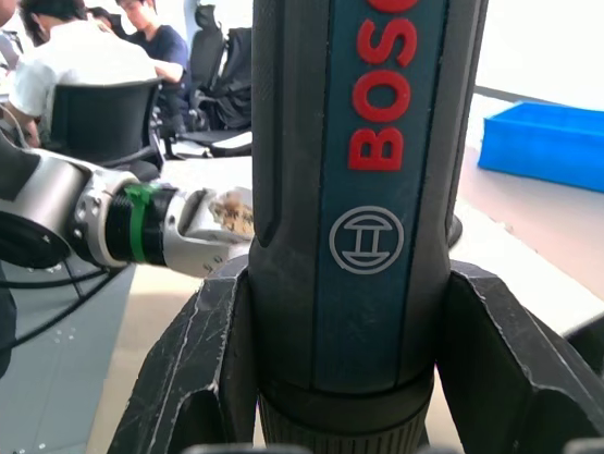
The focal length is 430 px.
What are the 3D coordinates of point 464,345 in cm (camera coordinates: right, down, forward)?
(2.8, 2.0, 7.3)

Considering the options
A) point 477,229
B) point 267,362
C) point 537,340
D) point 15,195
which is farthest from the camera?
point 477,229

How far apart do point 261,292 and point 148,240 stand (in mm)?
221

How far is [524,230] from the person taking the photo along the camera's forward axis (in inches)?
18.50

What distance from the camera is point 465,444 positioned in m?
0.075

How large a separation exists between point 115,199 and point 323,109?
0.252 metres

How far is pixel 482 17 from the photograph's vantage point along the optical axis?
0.059 meters

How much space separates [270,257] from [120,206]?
23.4 cm

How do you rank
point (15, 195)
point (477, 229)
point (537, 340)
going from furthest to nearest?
1. point (477, 229)
2. point (15, 195)
3. point (537, 340)

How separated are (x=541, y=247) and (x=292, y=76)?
44.9cm

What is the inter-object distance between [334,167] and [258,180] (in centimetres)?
1.4

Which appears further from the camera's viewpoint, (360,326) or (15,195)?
(15,195)

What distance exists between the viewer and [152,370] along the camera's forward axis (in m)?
0.061

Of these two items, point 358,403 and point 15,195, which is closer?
point 358,403

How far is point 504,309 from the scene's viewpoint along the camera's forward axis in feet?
0.218

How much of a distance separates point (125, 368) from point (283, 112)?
281mm

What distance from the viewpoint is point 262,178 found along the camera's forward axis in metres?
0.068

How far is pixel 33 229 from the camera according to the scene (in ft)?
0.879

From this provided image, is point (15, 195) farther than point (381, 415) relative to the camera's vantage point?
Yes

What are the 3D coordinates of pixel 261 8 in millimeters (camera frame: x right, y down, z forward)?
(-6, -32, 61)

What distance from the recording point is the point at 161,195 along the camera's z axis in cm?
28.0

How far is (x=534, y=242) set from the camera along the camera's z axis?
0.442 m

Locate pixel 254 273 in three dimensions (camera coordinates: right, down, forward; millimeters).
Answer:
(-8, 8, 77)
